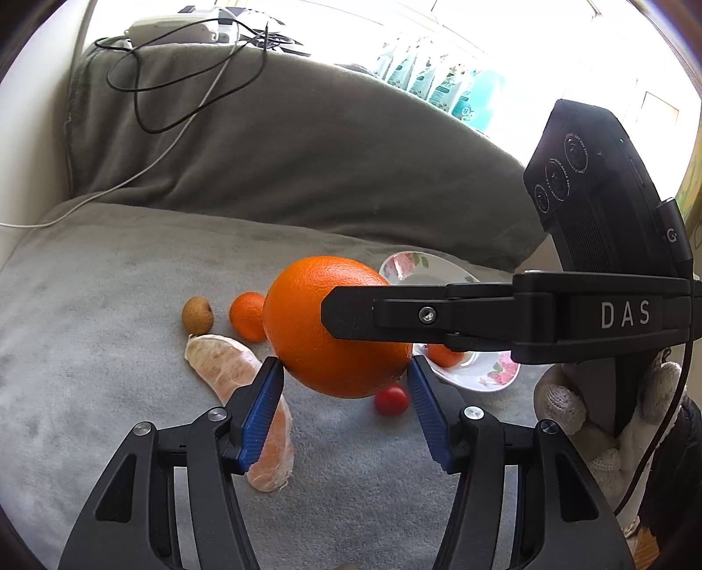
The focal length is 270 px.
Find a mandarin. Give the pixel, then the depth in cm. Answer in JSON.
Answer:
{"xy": [247, 317], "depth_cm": 17.0}

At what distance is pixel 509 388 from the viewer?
0.240 meters

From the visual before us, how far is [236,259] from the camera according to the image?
0.780ft

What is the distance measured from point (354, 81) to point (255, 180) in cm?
16.3

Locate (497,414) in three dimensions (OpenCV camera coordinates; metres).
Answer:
(0.144, 0.117, 0.209)

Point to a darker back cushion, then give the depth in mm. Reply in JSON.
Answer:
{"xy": [308, 154], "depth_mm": 279}

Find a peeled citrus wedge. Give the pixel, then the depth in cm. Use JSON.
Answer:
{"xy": [233, 372], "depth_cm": 15.0}

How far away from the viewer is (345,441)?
15.8 centimetres

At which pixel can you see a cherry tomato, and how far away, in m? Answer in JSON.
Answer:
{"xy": [391, 402], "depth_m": 0.174}

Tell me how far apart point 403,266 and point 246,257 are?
16.3 cm

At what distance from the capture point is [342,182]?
1.032 feet

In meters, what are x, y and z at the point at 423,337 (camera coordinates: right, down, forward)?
(0.024, 0.014, 0.080)

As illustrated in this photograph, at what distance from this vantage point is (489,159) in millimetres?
315

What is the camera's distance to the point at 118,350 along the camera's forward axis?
0.136 metres

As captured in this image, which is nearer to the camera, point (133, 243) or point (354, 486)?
point (354, 486)

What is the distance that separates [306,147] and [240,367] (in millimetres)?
243

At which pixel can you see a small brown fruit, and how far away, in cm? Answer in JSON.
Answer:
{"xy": [198, 315], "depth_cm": 16.6}

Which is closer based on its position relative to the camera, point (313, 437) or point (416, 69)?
point (313, 437)

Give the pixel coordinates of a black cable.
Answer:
(145, 128)

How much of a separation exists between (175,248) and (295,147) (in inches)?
6.67

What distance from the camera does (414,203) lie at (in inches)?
13.90

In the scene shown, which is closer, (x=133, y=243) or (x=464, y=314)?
(x=464, y=314)

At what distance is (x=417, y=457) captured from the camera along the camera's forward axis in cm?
16.0
